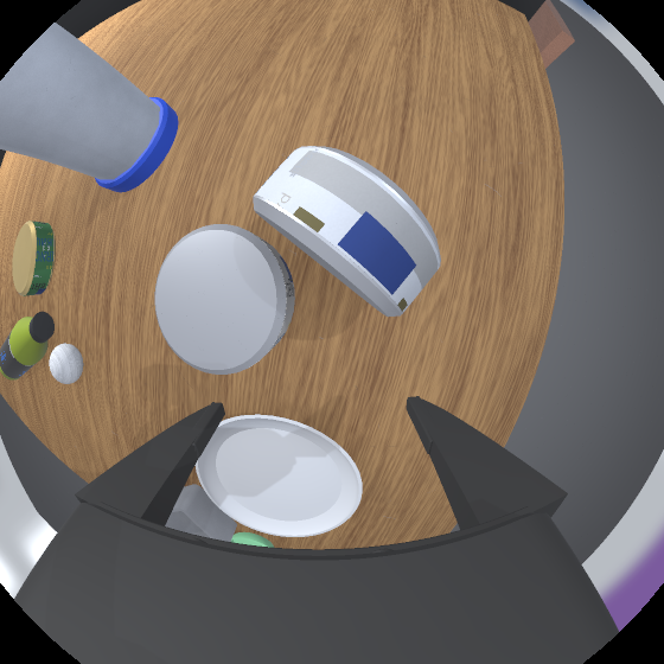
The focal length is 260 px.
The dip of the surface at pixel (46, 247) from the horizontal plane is 90°.
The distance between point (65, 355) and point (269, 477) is 219mm.
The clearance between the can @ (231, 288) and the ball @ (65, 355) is 138mm.
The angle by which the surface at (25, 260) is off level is 1°.
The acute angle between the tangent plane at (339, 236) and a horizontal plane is 5°.
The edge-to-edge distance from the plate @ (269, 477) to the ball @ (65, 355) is 145mm.
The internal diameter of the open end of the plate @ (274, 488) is 132mm.
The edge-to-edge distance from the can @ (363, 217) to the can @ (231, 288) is 9mm.
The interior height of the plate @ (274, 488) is 9mm.
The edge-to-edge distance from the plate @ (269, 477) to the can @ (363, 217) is 88mm.
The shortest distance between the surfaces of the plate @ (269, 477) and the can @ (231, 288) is 36mm.
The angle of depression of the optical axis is 80°.
